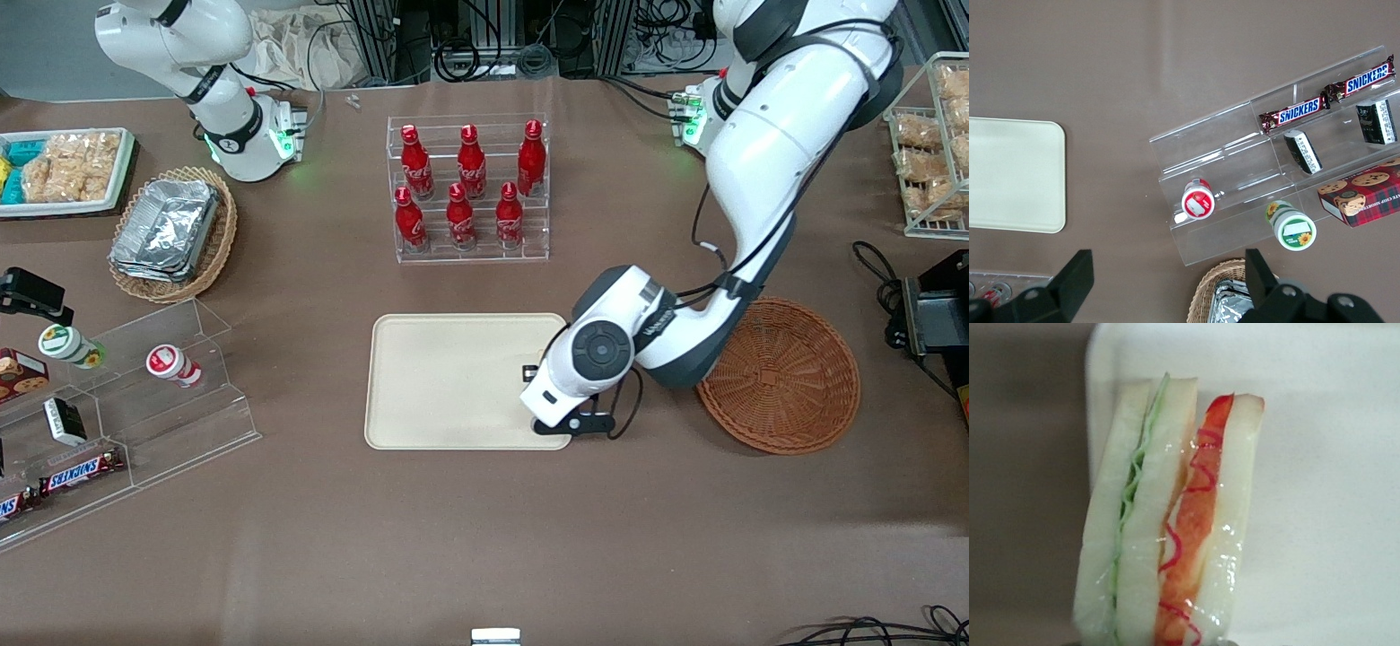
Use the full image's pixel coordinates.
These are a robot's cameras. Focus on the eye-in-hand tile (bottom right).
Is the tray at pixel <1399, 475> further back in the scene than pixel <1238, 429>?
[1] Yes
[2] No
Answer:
[1] Yes
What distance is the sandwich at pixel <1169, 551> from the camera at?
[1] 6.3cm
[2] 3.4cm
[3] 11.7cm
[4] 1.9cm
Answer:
[3] 11.7cm
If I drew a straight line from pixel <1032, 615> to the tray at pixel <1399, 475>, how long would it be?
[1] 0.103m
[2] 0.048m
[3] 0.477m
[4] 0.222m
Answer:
[4] 0.222m
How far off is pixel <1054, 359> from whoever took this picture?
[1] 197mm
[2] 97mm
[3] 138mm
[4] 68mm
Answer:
[1] 197mm
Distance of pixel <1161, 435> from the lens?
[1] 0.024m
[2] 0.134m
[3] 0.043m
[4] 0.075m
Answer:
[2] 0.134m
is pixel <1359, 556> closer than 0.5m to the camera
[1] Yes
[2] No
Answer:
[1] Yes
